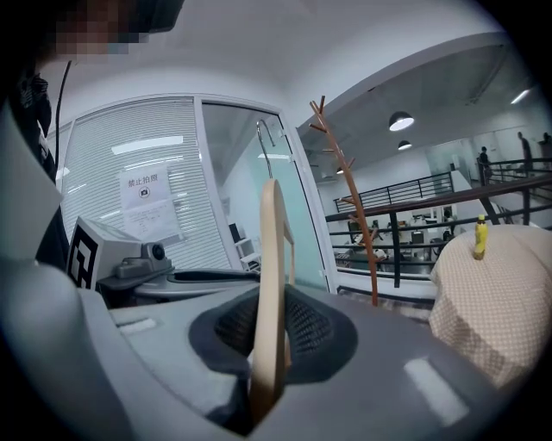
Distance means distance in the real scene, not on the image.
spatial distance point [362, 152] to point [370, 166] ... 2.9 feet.
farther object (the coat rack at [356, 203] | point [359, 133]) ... Point [359, 133].
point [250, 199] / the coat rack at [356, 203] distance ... 7.2 feet.
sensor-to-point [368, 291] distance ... 4.1 feet.
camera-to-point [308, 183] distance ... 4.7 feet.
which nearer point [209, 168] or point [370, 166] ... Point [209, 168].
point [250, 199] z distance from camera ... 8.4 feet.
